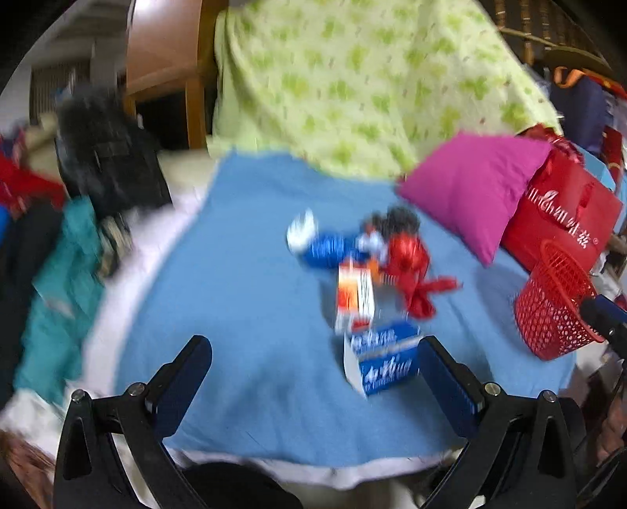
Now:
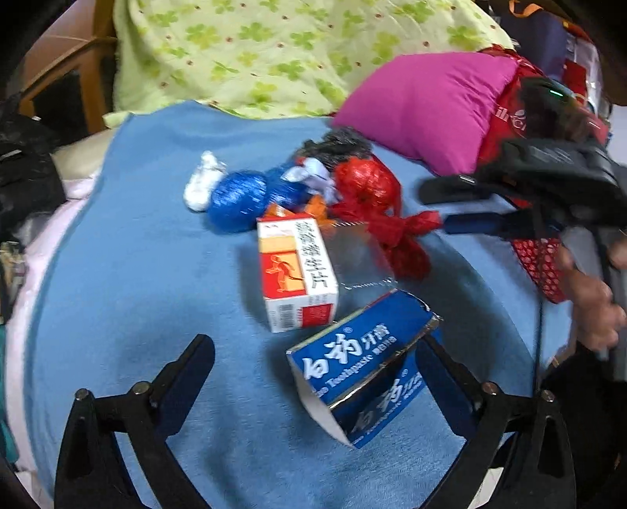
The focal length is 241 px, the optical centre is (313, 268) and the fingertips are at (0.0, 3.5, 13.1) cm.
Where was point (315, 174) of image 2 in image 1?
[376, 242]
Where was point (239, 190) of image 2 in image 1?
[328, 244]
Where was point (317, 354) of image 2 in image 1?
[358, 335]
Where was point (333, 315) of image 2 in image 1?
[369, 325]
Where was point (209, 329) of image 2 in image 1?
[298, 324]
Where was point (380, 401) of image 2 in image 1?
[382, 366]
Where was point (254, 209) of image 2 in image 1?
[336, 258]
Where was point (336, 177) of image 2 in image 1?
[388, 247]
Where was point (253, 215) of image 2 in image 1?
[335, 262]
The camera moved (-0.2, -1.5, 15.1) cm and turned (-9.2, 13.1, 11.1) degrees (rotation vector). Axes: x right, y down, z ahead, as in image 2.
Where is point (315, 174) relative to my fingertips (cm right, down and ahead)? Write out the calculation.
In image 1: (376, 242)
Lens distortion: too large to triangulate
Estimated depth ≈ 21.6 cm
Right of the camera ≈ 0.2 cm
Down from the camera ≈ -8.9 cm
Offset = (right, down, depth) - fingertips = (0.2, -8.9, 21.6) - (0.0, 3.5, 13.1) = (0.2, -12.4, 8.5) cm
Would the fingertips close on that exact spot? no
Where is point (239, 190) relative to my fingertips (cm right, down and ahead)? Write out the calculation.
In image 1: (328, 244)
Lens distortion: too large to triangulate
Estimated depth ≈ 21.7 cm
Right of the camera ≈ -7.2 cm
Down from the camera ≈ -7.6 cm
Offset = (right, down, depth) - fingertips = (-7.2, -7.6, 21.7) - (0.0, 3.5, 13.1) = (-7.2, -11.1, 8.6) cm
Would the fingertips close on that exact spot? no
